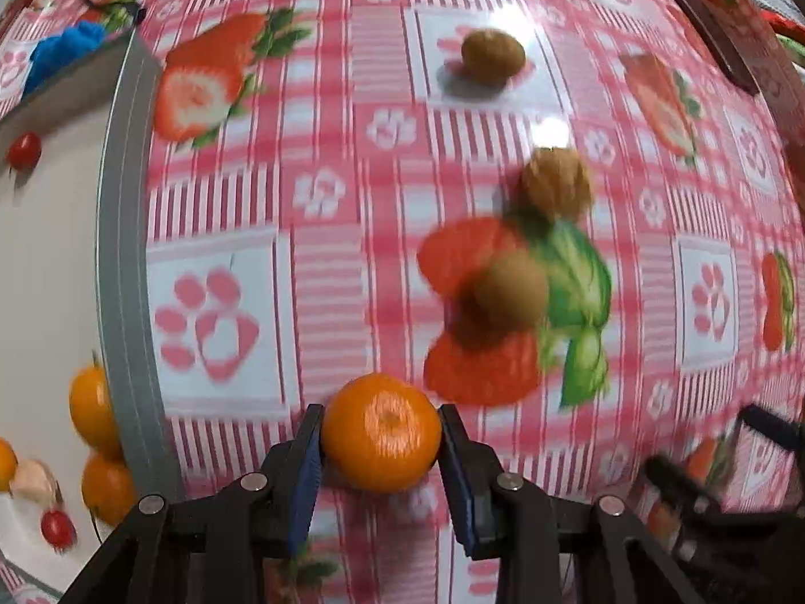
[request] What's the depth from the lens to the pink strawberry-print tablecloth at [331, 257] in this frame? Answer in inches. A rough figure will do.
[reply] 5 inches.
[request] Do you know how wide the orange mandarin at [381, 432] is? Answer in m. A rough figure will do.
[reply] 0.04 meters.
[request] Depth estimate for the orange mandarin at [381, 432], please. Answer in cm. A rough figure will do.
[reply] 10 centimeters.
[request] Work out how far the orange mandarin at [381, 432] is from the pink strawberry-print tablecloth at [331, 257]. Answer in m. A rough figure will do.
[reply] 0.06 meters.
